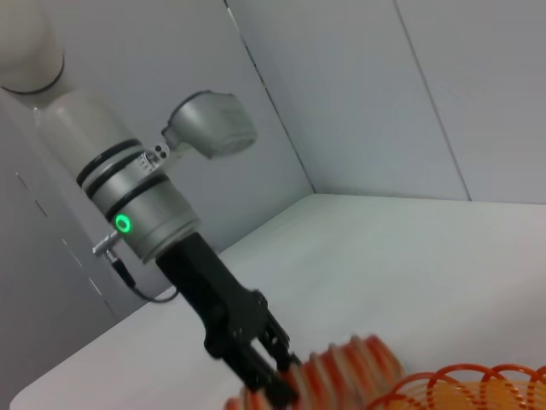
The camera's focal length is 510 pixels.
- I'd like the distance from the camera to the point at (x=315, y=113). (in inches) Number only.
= 33.6
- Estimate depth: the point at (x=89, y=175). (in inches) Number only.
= 15.2
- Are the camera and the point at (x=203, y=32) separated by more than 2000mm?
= no
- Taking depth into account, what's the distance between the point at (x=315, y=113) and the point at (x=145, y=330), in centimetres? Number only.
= 43.3
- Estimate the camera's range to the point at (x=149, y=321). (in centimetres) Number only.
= 80.3
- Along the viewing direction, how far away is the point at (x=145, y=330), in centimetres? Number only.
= 77.7
